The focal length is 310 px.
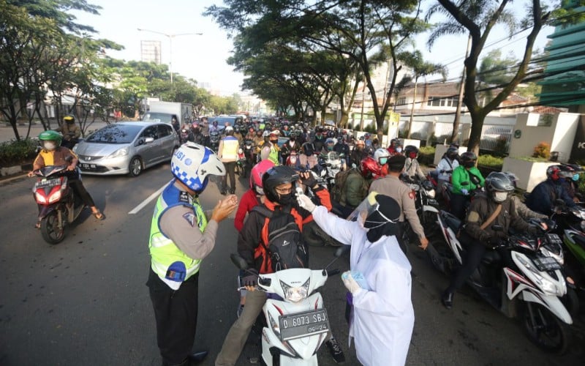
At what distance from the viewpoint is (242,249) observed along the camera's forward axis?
2.40 meters

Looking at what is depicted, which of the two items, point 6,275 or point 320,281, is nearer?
point 320,281

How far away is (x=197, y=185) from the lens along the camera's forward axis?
208 cm

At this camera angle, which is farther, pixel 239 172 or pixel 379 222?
pixel 239 172

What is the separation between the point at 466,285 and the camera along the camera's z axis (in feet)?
13.7

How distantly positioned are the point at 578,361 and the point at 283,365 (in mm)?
2825

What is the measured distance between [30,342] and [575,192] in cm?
755

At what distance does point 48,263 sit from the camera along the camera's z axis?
4086mm

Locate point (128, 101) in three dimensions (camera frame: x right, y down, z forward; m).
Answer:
(-13.54, -6.72, 25.34)

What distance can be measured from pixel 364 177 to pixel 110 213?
4887 mm

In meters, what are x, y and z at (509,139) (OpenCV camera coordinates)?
(9.27, -1.86, 13.14)

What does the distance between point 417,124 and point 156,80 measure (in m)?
43.9

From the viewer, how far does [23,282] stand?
11.9ft

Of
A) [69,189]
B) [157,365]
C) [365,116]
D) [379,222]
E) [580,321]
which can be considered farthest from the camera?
[365,116]

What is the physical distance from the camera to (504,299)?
10.6 feet

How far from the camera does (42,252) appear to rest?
14.3ft

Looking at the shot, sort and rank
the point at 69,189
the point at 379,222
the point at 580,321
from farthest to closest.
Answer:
the point at 69,189 > the point at 580,321 > the point at 379,222

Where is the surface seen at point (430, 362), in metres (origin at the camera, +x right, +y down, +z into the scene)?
(1.22, 1.58, 2.71)

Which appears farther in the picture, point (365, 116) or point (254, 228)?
point (365, 116)

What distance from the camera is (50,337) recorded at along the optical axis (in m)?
2.78

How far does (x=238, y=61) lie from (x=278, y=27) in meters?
18.3

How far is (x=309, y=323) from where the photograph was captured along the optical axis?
1.92m

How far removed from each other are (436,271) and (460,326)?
4.37ft
